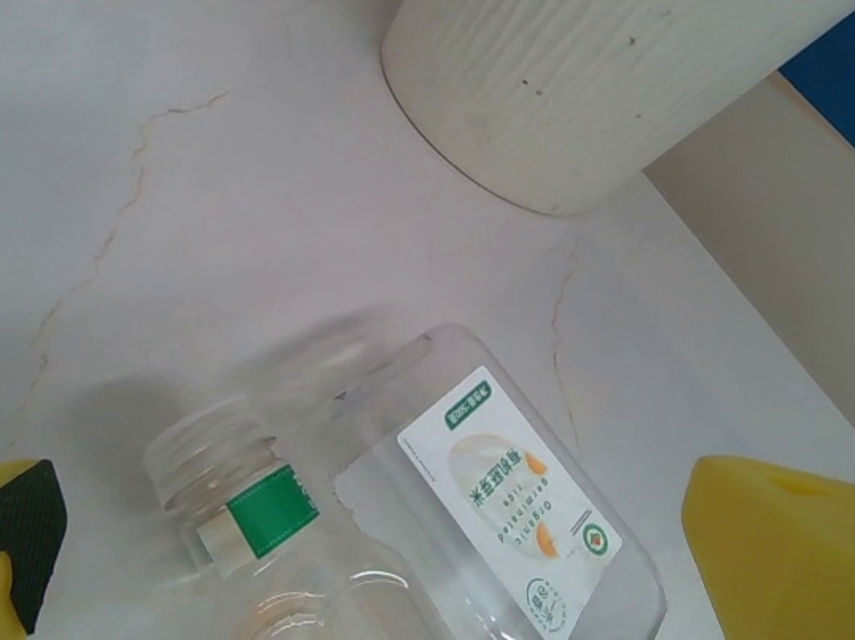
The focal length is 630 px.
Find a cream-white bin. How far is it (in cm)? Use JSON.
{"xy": [615, 19], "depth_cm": 33.4}
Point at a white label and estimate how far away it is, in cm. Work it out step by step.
Location: (503, 495)
Opposite edges: (435, 404), (590, 598)
Span in the image = √((590 - 435)² + (598 - 404)²) = 248 px
Real span ≈ 8.6 cm
Distance from the camera = focal length × real span / span in the image = 630 × 8.6 / 248 = 21.8 cm
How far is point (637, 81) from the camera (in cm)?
35.7
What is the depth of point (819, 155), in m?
0.55
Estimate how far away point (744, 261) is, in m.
0.61
